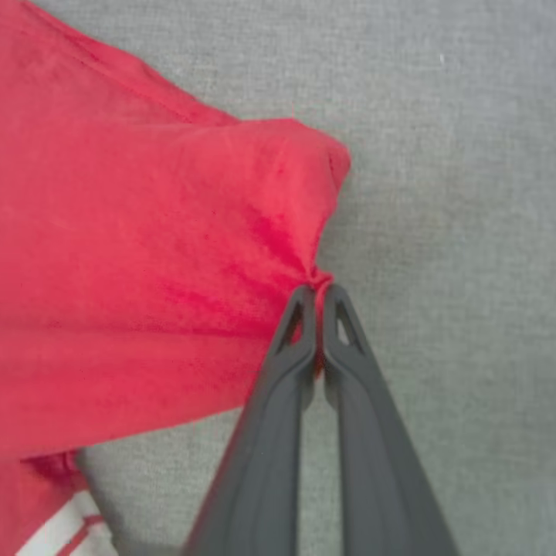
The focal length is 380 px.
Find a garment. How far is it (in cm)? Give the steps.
Pixel: (74, 221)
Edge pixels: (85, 36), (85, 445)
Span in pixels = 445 - 36 = 409 px
Real span: about 17.5 cm
Depth = focal length * real span / span in pixels = 380 * 17.5 / 409 = 16.3 cm
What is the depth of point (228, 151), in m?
0.145
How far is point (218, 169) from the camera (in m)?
0.147
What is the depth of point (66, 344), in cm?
14.9
